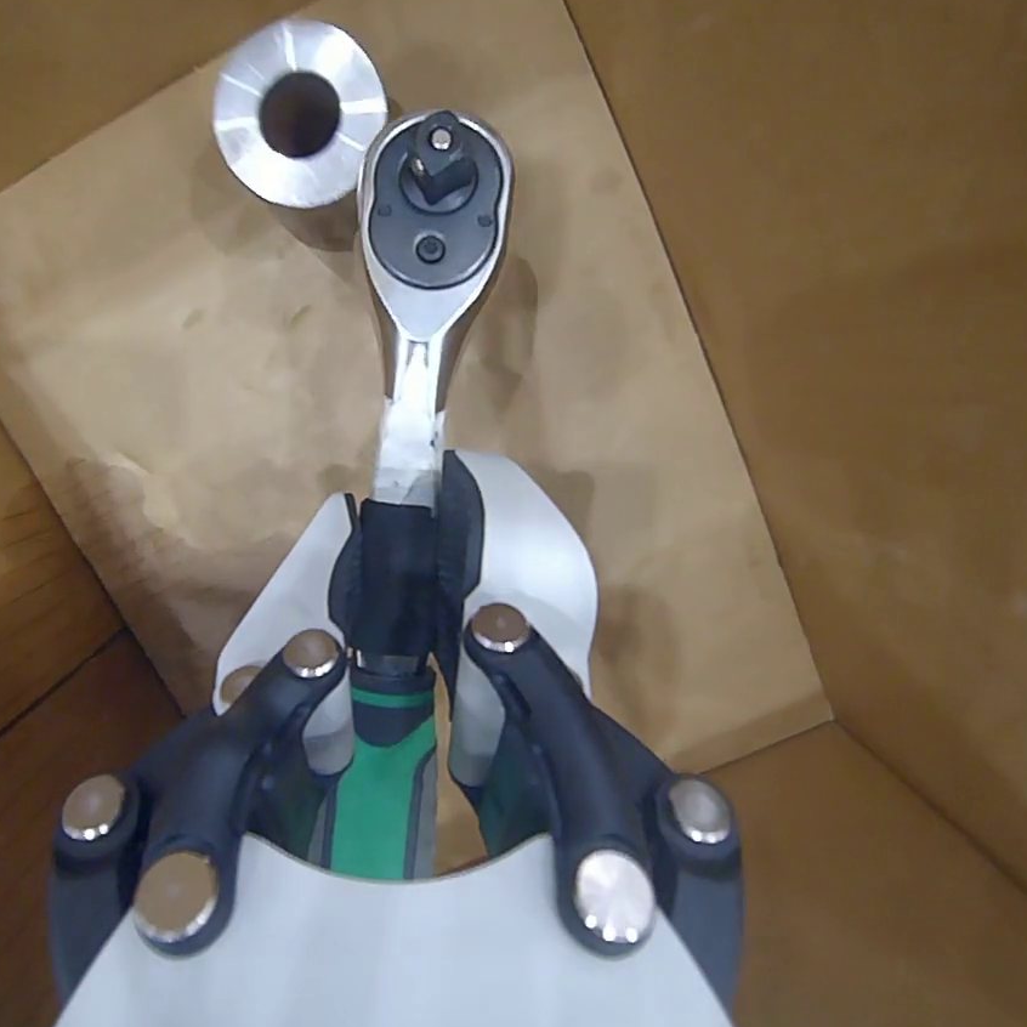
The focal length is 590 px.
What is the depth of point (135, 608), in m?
0.210
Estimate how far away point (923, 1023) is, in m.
0.121
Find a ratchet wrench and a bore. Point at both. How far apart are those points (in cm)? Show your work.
Ratchet wrench: at (431, 230), depth ≈ 11.0 cm
Bore: at (296, 125), depth ≈ 14.6 cm
Offset in the image plane ≈ 5.5 cm
Depth offset = 14.6 - 11.0 = 3.6 cm
Total distance = sqrt(offset in the image plane^2 + depth offset^2) = sqrt(5.5^2 + 3.6^2) = 6.6 cm
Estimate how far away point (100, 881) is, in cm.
6.3
